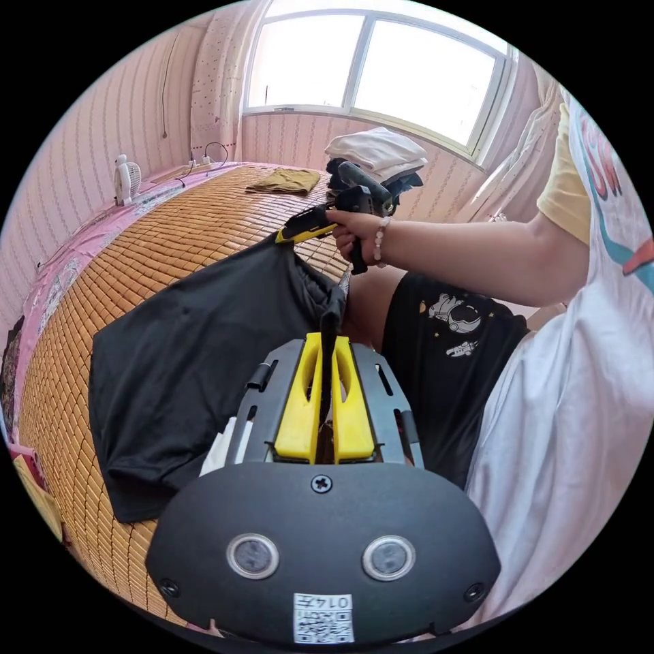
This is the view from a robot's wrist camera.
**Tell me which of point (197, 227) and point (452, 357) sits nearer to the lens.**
point (452, 357)

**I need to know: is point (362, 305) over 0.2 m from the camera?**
Yes.

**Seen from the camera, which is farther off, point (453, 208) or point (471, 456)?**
point (453, 208)

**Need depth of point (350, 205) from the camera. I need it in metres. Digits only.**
0.248

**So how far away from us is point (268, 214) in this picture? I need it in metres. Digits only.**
0.487

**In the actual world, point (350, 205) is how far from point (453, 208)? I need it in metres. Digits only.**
1.423

